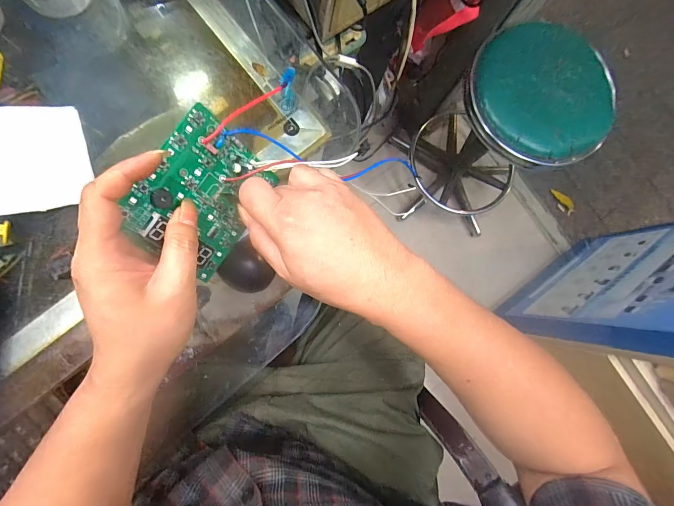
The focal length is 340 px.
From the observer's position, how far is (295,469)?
1.143 feet

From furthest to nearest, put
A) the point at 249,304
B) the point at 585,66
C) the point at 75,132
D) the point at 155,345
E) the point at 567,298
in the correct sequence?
the point at 567,298 > the point at 585,66 > the point at 249,304 > the point at 75,132 > the point at 155,345

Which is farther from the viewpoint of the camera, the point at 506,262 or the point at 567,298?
the point at 506,262

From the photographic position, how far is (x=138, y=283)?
21.8 cm

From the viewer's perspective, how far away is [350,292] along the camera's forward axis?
0.240 meters

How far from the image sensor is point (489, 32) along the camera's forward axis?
0.757m

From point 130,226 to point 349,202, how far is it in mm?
159

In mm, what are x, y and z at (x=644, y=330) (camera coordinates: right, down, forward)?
(576, 145, 636)

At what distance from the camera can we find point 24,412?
269mm

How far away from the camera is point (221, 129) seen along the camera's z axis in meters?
0.262

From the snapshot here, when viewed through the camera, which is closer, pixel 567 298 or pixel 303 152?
pixel 303 152

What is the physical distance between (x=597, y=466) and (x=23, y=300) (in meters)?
0.493

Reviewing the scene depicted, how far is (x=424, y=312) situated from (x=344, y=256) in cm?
7.0

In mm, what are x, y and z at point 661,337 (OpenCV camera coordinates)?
(582, 152, 609)

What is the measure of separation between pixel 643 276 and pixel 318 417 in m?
0.888

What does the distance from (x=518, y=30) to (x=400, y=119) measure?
51.6cm

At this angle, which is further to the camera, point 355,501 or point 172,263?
point 355,501

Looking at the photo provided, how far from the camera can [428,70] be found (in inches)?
38.87

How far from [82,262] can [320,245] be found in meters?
0.146

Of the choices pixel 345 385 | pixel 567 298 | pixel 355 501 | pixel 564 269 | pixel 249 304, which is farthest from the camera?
pixel 564 269

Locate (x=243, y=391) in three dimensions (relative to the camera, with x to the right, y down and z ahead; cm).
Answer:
(-14.2, 21.1, 51.8)

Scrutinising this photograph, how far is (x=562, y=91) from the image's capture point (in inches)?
28.62

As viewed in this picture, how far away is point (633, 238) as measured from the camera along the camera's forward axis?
3.610 ft
